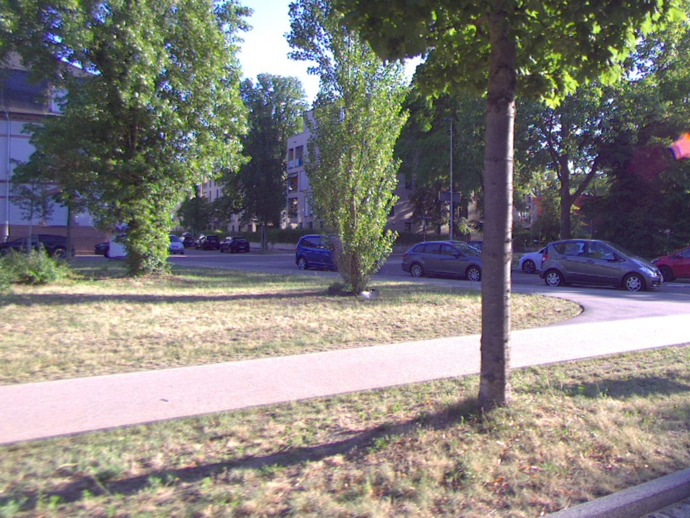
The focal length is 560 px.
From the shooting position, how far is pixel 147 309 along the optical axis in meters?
9.76

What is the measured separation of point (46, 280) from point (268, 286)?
4656 millimetres

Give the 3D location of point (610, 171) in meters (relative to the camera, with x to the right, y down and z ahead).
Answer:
(14.21, -4.51, 28.38)

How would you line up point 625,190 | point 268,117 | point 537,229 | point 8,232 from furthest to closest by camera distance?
point 537,229, point 268,117, point 8,232, point 625,190

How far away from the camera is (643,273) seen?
16189mm

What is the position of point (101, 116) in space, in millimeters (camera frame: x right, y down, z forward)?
(-5868, -3352, 14466)

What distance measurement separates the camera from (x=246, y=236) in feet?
219

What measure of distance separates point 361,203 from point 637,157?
71.2 feet

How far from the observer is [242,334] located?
8.14 meters

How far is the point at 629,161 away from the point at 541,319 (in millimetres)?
22336

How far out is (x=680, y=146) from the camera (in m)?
25.2

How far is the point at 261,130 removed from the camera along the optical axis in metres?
51.0

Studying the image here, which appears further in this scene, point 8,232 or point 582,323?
point 8,232

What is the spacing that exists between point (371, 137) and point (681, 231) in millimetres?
21083

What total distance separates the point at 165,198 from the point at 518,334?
11278 mm

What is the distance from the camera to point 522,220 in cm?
7353

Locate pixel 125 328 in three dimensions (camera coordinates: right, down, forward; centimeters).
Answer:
(-298, 91, 824)

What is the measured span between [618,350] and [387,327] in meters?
3.45

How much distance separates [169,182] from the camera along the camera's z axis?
15838 millimetres

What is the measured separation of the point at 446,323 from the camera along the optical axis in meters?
9.05

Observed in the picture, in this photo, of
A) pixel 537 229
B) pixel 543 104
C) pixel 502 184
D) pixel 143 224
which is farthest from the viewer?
pixel 537 229

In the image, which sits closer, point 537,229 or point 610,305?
point 610,305

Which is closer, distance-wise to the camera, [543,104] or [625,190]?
[543,104]
